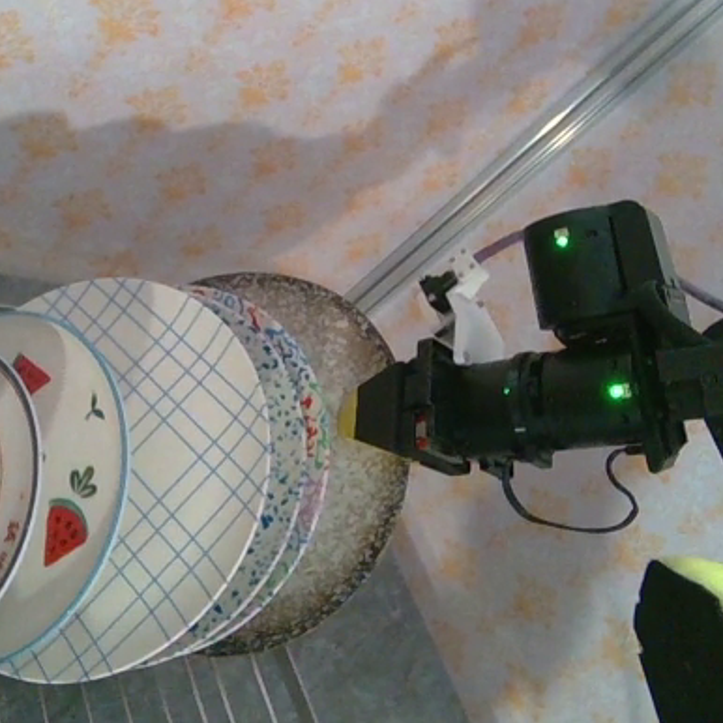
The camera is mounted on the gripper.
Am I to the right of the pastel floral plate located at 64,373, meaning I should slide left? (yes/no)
yes
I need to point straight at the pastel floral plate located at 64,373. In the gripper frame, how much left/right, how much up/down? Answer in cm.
left: 12.2, then down: 14.5
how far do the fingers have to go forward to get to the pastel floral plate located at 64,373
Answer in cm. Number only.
31.0
